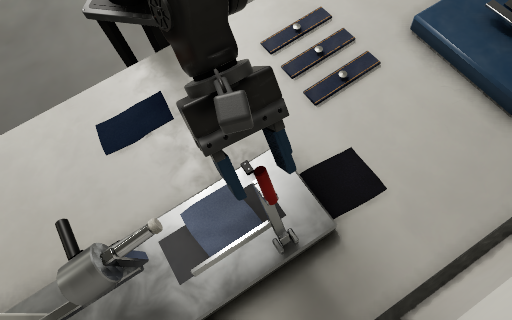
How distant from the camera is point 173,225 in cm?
57.5

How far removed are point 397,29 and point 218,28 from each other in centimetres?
56.7

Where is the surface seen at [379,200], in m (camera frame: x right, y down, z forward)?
(0.212, 0.070, 0.592)

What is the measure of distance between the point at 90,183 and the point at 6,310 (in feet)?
0.78

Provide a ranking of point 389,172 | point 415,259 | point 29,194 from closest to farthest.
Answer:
point 415,259
point 389,172
point 29,194

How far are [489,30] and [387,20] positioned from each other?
194mm

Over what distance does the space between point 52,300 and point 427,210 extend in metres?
0.62

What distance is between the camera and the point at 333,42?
28.90 inches

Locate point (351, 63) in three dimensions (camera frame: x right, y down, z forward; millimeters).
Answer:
(196, -199, 707)

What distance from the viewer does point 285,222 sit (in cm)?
56.0

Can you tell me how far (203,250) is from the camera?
553 millimetres

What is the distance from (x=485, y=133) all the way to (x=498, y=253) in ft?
0.76

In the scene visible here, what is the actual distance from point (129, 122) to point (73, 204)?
7.45 inches

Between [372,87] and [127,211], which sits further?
[372,87]

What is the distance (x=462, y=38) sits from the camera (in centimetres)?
66.7

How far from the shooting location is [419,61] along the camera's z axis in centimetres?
70.2

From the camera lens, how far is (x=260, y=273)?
1.742ft

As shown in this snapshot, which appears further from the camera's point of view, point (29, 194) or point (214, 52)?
point (29, 194)

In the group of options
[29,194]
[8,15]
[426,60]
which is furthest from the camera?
[8,15]

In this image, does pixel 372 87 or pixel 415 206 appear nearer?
pixel 415 206

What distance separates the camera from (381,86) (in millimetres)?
685

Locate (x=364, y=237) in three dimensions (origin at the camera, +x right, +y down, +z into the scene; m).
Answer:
(0.179, 0.128, 0.568)

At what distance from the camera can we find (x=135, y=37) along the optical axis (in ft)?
6.44
